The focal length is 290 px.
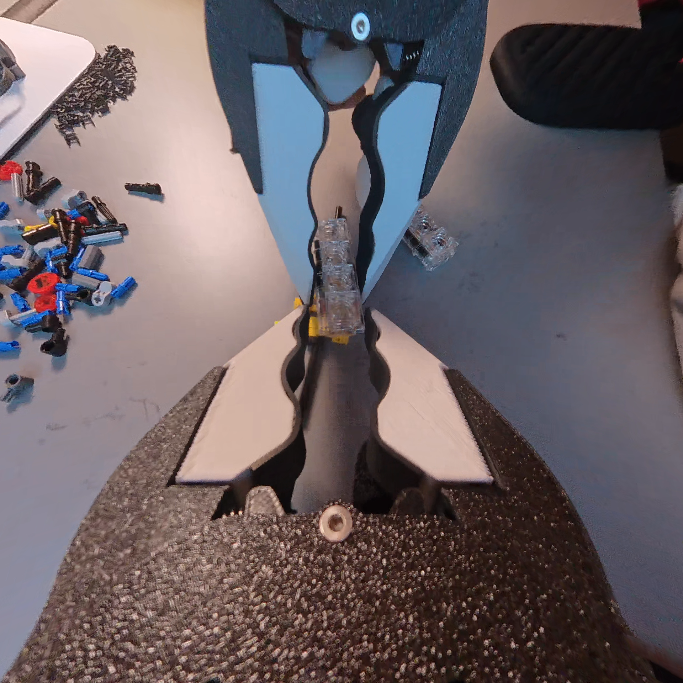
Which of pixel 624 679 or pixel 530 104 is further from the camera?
pixel 530 104

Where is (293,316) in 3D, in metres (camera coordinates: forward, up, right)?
(0.124, 0.011, -0.021)

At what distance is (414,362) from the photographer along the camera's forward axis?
0.10 meters

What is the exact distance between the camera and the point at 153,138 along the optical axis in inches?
8.87

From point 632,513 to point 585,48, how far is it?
1.282ft

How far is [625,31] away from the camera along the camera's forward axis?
0.28 m

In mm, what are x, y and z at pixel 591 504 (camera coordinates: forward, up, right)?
(155, -88, 135)

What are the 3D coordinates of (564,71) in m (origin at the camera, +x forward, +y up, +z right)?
(0.255, 0.241, 0.199)

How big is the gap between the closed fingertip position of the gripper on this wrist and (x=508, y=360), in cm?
11.3

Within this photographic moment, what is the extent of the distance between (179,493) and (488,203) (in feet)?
0.86

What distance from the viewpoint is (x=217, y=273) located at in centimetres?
19.0

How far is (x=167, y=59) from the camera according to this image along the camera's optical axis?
0.845ft

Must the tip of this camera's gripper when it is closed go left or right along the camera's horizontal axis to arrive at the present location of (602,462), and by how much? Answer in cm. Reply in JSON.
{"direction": "right", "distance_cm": 14.9}

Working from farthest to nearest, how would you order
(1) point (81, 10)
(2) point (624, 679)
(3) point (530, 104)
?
(1) point (81, 10)
(3) point (530, 104)
(2) point (624, 679)

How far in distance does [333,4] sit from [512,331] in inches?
7.11

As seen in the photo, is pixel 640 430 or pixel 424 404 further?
pixel 640 430

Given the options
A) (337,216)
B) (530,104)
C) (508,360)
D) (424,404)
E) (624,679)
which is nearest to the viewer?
(624,679)

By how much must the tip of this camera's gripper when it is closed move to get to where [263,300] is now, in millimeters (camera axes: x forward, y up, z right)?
(32, 12, -51)

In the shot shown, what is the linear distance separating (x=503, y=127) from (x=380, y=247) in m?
0.22

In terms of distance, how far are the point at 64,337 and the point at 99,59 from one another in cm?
25.8

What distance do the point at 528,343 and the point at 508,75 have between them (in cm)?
25.8

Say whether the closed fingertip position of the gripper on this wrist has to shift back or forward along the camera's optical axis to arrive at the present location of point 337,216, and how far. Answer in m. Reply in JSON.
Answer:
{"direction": "forward", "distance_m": 0.055}

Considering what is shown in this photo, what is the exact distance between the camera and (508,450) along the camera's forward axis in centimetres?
7.0

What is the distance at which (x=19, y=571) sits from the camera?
13.1 cm

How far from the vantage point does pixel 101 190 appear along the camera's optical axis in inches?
8.09

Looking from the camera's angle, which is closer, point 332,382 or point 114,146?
point 332,382

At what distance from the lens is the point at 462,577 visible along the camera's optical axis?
0.05 meters
